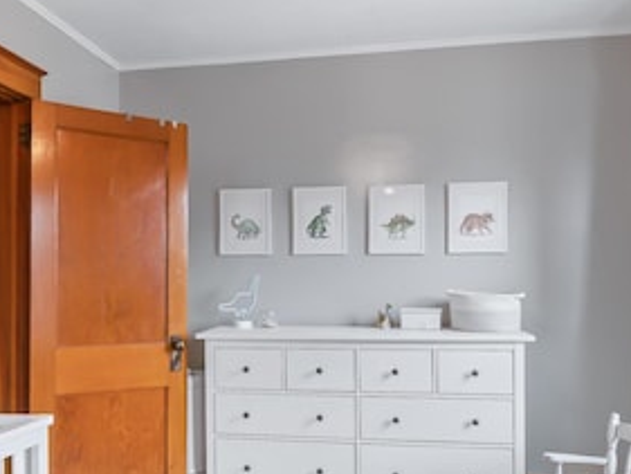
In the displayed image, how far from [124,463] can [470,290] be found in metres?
1.98

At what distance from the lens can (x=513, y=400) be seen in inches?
120

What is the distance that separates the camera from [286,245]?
379cm

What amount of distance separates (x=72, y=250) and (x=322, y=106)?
158 cm

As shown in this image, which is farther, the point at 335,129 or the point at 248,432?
the point at 335,129

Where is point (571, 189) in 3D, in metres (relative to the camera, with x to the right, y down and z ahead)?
(1.29, -0.22, 3.61)

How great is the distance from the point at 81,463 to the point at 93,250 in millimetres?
999

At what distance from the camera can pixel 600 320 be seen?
3.52m

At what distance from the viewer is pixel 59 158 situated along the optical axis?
3083 millimetres

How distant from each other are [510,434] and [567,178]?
137cm

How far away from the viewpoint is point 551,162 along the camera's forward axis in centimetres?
363

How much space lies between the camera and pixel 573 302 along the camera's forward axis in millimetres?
3553

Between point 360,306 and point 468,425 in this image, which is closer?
point 468,425

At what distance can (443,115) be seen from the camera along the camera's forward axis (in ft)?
12.2

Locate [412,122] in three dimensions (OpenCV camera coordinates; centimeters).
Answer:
(50, -59, 376)

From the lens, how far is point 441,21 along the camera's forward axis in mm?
3482

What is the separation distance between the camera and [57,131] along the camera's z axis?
309cm

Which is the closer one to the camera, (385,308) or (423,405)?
(423,405)

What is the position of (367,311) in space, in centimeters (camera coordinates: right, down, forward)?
(27, 41, 369)

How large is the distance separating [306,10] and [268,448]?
208cm

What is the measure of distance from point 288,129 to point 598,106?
1585mm
